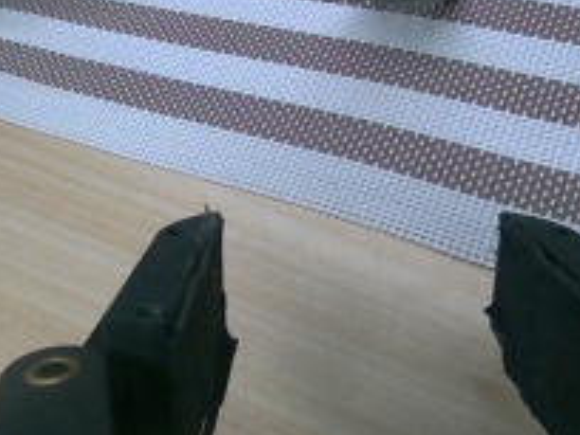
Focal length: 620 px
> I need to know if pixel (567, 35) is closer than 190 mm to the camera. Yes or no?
yes
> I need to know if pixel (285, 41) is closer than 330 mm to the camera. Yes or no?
yes
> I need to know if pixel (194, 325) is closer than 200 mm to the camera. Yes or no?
yes
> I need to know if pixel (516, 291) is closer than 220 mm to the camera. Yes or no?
yes
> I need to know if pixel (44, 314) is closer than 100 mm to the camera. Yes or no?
no
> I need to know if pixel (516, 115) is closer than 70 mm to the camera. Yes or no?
no
